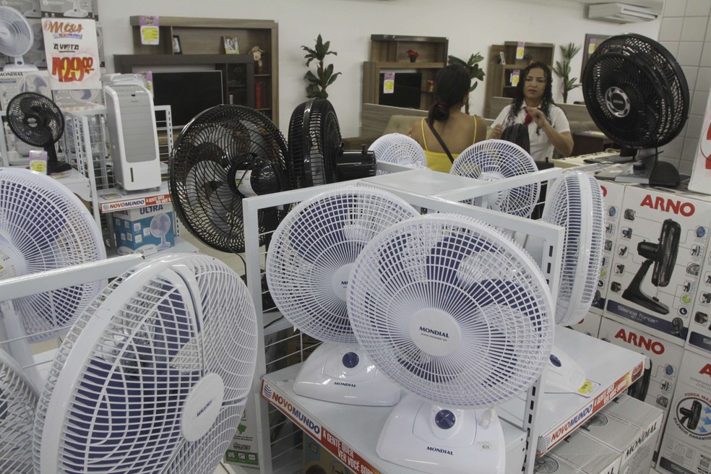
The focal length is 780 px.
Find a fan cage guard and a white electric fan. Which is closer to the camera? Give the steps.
Fan cage guard: pixel (460, 302), depth ≈ 148.7 cm
White electric fan: pixel (576, 264), depth ≈ 185.4 cm
Depths: 148.7 < 185.4
Answer: fan cage guard
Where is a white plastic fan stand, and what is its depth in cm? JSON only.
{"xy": [345, 377], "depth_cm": 184.7}
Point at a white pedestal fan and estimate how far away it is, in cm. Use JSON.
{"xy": [325, 287], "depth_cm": 176.2}
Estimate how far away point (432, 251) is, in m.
1.496
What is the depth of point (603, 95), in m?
2.675
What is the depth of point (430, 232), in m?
1.496
